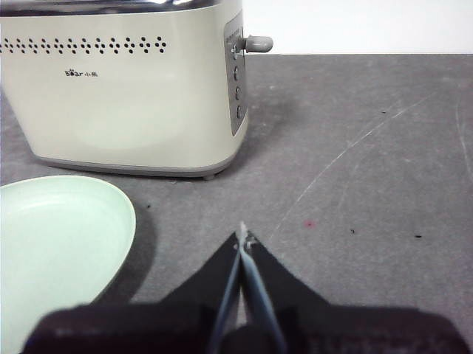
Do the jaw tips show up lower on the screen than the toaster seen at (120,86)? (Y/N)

Y

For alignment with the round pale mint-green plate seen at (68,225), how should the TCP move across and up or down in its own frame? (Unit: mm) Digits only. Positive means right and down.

-159, 81

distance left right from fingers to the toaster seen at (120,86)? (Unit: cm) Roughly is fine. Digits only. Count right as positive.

-11

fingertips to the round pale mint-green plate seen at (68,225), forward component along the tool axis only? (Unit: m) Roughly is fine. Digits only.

0.15

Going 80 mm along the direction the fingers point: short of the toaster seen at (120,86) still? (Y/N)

Y

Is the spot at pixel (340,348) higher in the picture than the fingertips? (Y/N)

N

